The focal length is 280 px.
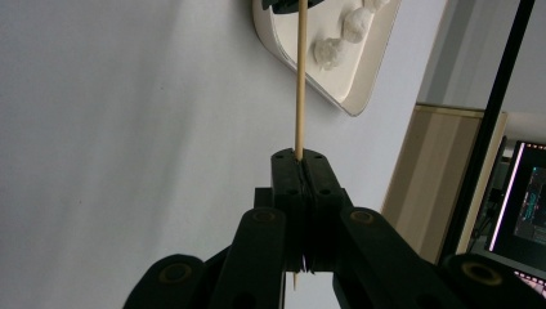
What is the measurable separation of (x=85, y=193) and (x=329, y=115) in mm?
182

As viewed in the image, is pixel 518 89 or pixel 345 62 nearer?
pixel 345 62

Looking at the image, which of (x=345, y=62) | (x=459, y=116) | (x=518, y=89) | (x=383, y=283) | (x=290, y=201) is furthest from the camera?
(x=459, y=116)

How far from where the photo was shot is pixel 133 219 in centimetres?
12.1

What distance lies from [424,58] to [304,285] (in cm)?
36.5

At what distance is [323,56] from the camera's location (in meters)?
0.18

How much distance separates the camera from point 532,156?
3.741ft

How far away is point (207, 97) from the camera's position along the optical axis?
137 mm

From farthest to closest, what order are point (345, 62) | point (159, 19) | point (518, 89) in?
point (518, 89) > point (345, 62) > point (159, 19)

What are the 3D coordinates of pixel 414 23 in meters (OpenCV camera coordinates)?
(0.177, -0.163, 0.348)

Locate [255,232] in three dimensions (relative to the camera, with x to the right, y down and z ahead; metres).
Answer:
(-0.004, 0.018, 0.064)

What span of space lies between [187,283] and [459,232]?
131.8cm

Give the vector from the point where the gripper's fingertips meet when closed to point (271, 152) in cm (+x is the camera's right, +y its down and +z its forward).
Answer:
(-1.0, -0.8, 7.4)

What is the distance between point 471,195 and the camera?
1.08 m

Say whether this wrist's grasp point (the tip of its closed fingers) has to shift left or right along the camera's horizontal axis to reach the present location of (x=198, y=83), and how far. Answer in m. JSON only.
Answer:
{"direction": "left", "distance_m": 0.043}

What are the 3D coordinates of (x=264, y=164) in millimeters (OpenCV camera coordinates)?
(-5, 7, 183)

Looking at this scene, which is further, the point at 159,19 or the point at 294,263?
the point at 159,19

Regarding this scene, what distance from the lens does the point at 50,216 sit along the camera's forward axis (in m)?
0.10

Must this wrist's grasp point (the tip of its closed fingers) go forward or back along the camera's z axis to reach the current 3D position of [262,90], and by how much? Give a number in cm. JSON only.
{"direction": "forward", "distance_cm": 5.3}

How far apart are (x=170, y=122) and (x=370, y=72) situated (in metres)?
0.19

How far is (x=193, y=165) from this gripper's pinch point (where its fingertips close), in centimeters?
5.5

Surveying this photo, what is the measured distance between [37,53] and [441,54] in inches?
62.75

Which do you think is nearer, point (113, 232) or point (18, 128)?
point (18, 128)

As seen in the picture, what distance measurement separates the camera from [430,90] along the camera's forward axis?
1345mm

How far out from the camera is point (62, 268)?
0.339 feet

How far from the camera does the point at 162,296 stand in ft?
0.16

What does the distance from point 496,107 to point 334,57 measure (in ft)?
3.54
